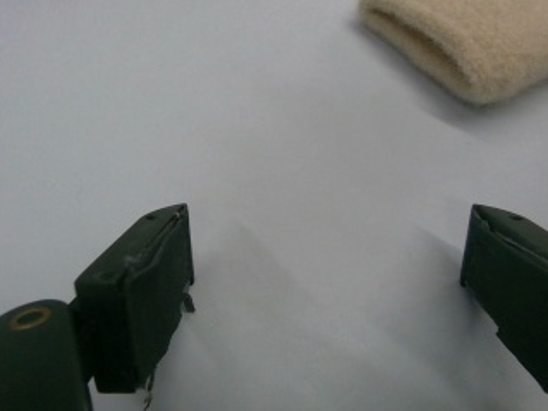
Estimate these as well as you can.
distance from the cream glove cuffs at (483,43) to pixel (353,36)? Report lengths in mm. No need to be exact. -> 54
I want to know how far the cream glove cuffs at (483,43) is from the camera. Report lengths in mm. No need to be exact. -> 116
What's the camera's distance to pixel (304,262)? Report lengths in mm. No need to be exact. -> 109
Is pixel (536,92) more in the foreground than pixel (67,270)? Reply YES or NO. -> NO.
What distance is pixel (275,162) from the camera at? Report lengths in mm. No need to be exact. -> 126
